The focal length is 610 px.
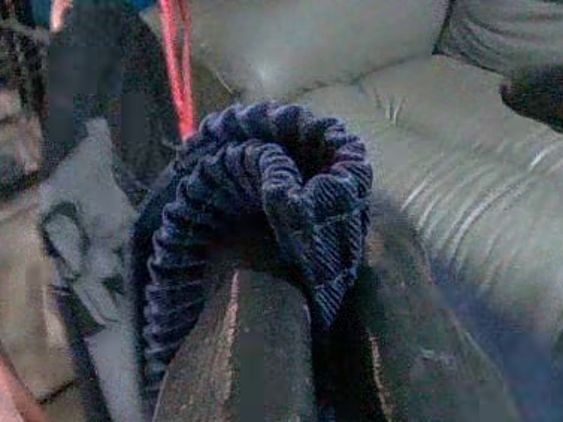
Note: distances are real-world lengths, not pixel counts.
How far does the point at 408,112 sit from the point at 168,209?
94.3 centimetres

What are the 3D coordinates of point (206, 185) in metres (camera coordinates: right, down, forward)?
(-0.011, -0.004, 0.093)

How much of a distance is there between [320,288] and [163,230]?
0.040m

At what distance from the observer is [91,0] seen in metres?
0.568

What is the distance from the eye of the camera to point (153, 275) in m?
0.107

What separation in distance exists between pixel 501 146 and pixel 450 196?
0.163 metres

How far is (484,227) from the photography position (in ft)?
2.449

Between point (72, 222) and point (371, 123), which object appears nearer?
point (72, 222)

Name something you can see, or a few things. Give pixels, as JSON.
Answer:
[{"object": "navy garment", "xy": [265, 205]}]

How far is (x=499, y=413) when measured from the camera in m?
0.060

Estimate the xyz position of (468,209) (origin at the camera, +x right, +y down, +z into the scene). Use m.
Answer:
(0.236, -0.002, 0.772)

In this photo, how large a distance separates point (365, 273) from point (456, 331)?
1.3 centimetres

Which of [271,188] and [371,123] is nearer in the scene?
[271,188]

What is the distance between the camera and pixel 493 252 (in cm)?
72.1

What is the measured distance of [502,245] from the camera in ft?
2.374

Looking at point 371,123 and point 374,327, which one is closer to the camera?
point 374,327

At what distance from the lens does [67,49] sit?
53.0 cm

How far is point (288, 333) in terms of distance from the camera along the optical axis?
2.57 inches
